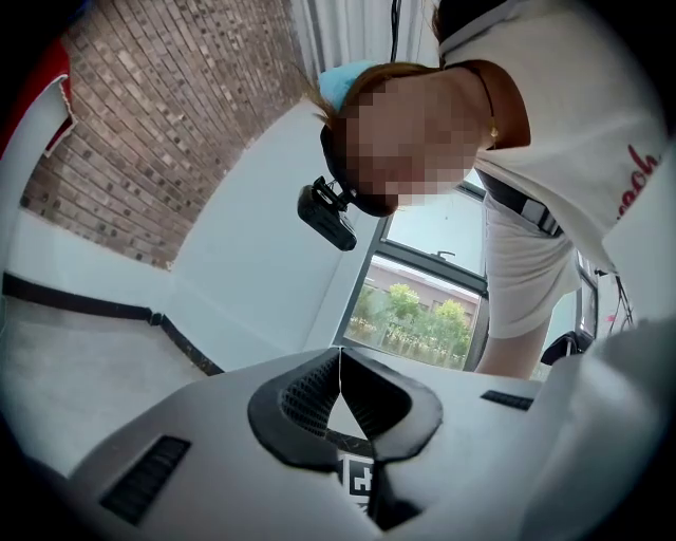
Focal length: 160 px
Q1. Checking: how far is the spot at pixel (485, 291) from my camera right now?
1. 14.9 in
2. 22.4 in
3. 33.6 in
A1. 3. 33.6 in

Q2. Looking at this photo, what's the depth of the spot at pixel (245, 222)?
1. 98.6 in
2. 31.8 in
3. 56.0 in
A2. 2. 31.8 in

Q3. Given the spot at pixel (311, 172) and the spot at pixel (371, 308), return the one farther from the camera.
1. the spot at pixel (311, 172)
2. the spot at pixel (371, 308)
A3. 2. the spot at pixel (371, 308)

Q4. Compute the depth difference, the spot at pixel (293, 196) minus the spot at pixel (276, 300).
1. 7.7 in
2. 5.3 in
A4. 2. 5.3 in

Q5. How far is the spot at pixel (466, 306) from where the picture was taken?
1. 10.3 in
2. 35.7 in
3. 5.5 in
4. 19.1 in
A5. 2. 35.7 in

